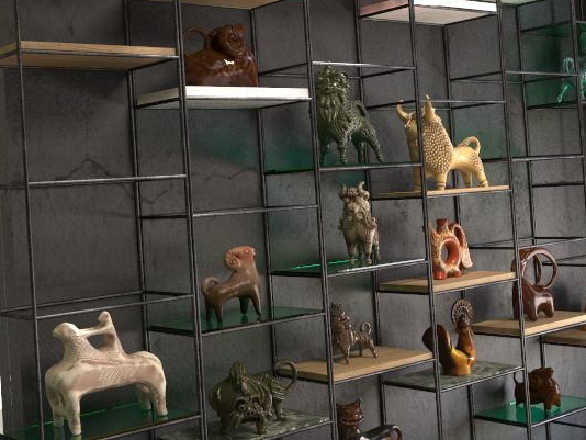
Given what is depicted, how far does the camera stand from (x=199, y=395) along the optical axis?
274 cm

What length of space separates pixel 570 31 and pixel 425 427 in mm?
1865

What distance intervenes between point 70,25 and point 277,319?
1.07m

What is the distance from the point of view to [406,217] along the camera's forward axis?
12.2ft

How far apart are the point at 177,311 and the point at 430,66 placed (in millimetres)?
1507

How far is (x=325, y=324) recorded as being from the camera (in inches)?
121

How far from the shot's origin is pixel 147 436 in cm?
294

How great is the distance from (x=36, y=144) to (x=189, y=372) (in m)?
0.86

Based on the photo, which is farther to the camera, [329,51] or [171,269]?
[329,51]

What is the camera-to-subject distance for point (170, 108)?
3001mm

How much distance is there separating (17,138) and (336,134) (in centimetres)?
106

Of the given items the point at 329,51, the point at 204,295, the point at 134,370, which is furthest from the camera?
the point at 329,51

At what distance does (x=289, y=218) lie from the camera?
3330mm

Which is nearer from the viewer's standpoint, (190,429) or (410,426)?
(190,429)

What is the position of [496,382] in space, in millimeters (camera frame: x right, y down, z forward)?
(830, 661, 4059)

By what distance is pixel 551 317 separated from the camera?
400 cm

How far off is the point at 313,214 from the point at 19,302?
1.13m

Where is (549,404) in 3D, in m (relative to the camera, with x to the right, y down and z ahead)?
(1.01, 0.72, 3.93)

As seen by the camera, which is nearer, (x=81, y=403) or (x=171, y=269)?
(x=81, y=403)

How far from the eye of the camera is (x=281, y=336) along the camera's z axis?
330 centimetres

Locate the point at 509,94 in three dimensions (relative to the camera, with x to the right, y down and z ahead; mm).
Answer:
(924, -536, 4166)

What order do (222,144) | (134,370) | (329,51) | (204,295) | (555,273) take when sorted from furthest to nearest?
(555,273)
(329,51)
(222,144)
(204,295)
(134,370)

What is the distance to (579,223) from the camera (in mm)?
4491
